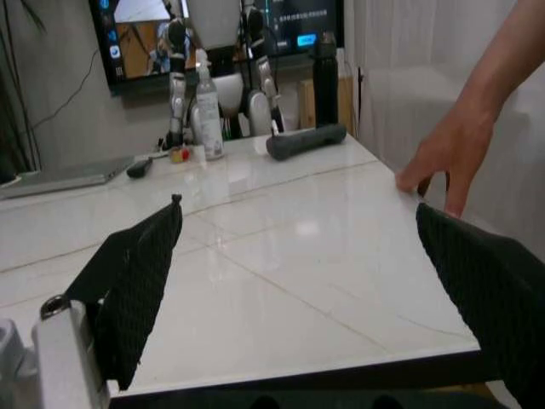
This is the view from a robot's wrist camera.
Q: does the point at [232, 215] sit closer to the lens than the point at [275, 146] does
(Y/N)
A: Y.
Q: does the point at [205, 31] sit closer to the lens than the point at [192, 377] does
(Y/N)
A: N.
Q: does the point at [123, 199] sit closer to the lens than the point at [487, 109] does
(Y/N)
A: N.
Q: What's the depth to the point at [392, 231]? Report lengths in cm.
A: 36.4 centimeters.
